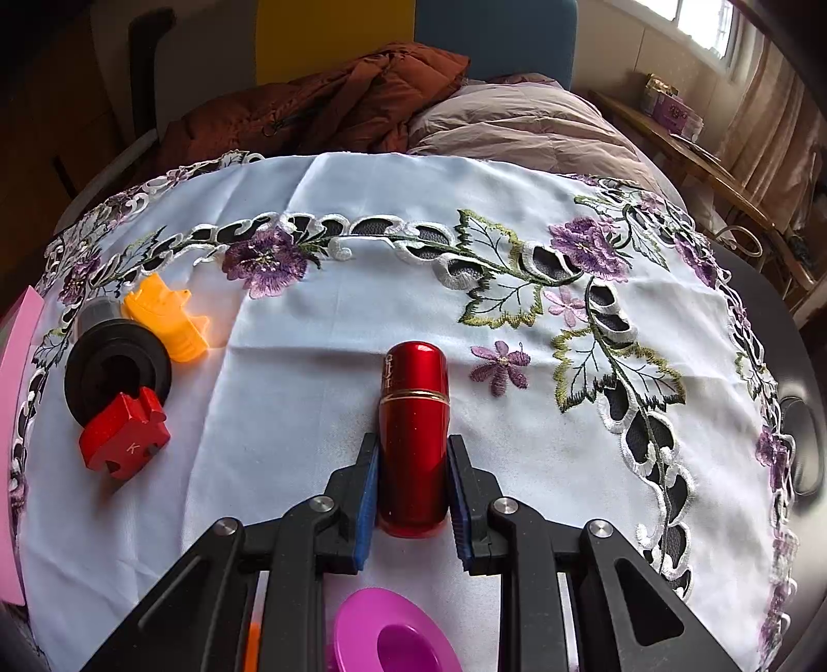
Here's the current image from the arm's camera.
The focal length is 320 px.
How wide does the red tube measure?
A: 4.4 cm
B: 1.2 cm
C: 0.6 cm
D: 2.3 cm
D: 2.3 cm
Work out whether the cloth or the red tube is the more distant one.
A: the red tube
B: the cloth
B: the cloth
